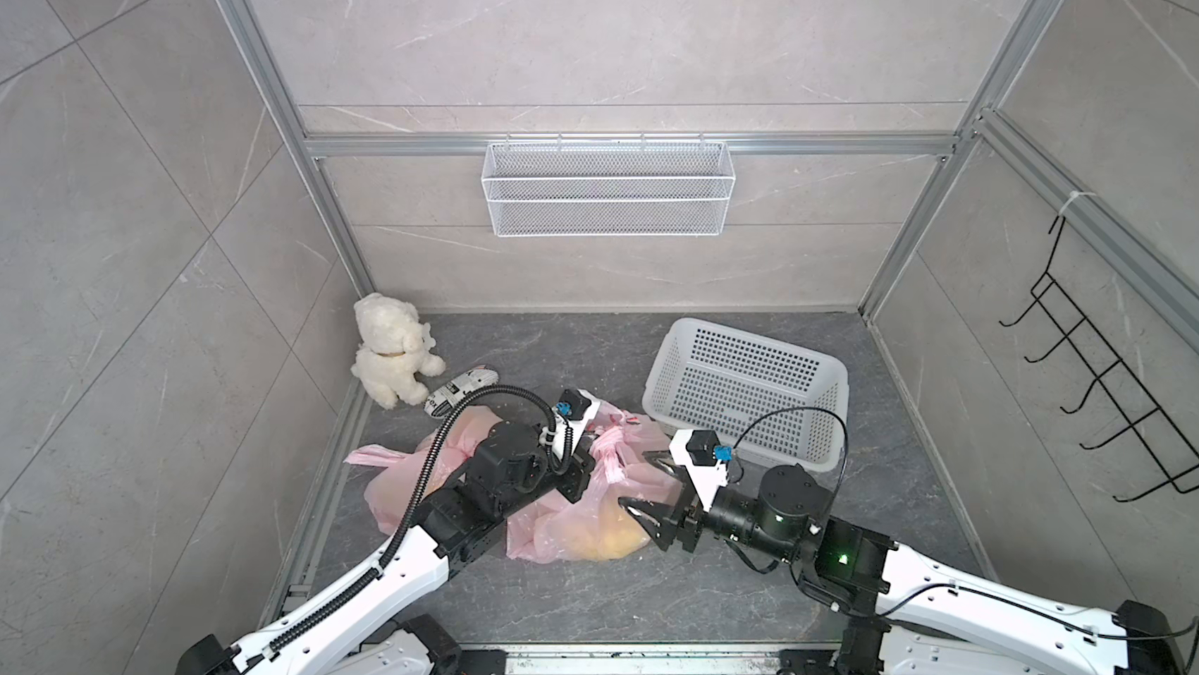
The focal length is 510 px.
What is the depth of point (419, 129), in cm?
93.2
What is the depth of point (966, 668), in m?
0.56
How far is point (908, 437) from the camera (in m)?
1.02
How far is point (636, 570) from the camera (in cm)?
85.4
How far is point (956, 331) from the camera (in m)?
0.99
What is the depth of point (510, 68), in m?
0.85
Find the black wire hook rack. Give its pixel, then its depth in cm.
(1185, 469), 59.1 cm
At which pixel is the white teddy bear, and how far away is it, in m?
(392, 360), 0.997 m
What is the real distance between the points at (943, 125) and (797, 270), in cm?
37.4
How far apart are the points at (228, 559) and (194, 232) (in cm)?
49.2
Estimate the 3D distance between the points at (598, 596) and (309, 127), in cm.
96.0
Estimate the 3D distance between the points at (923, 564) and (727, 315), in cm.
77.2
